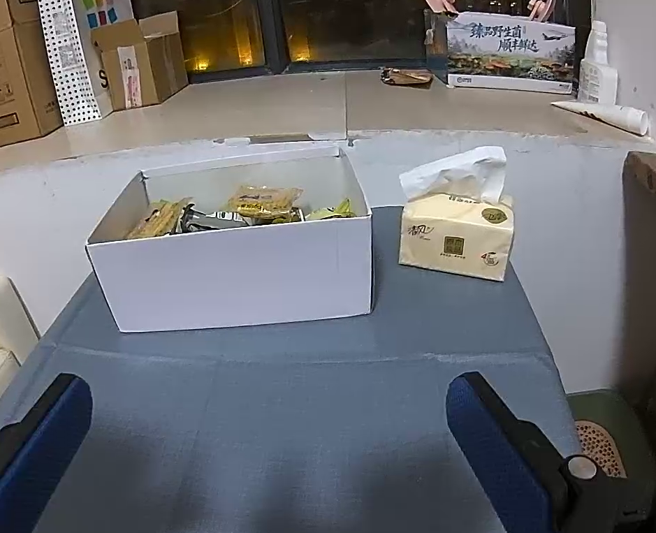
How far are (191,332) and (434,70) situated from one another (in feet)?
2.672

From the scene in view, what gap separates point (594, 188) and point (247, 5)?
3.006ft

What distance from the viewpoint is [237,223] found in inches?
18.27

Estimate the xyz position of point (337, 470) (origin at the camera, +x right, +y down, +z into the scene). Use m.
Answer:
(0.011, 0.161, 0.314)

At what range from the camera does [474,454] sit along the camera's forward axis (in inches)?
3.92

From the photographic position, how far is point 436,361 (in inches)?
15.90

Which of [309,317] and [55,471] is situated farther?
[309,317]

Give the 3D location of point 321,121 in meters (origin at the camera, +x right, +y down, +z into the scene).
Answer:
(-0.007, -0.226, 0.645)

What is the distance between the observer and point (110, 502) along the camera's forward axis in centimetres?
27.7

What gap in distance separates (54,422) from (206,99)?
2.941 ft

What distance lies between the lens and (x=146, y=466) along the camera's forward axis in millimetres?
310

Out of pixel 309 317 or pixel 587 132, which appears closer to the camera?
pixel 309 317

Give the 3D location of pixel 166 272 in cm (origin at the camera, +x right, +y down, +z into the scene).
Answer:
(-16.0, 0.7, 40.6)

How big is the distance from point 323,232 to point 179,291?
0.159 meters

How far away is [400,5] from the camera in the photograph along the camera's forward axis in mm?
944

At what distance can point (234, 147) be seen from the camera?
606mm

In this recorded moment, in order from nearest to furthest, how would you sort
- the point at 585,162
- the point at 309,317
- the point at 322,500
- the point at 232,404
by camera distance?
1. the point at 322,500
2. the point at 232,404
3. the point at 309,317
4. the point at 585,162

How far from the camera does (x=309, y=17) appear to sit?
0.980 m

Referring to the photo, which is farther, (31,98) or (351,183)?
(31,98)

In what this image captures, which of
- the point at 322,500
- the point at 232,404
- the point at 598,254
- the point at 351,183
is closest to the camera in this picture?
the point at 322,500

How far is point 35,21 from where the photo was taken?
679mm

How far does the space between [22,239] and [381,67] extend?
941 mm

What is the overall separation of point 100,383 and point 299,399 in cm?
20.6
